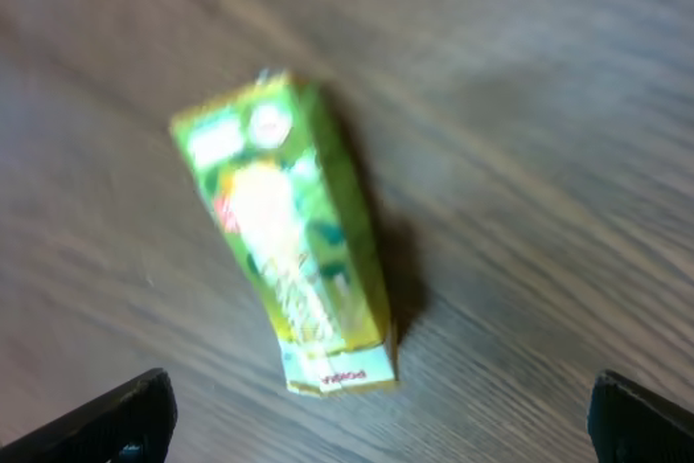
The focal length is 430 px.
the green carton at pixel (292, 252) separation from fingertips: 0.08 meters.
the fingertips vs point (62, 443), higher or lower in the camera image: Higher.
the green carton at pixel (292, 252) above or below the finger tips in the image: Above.
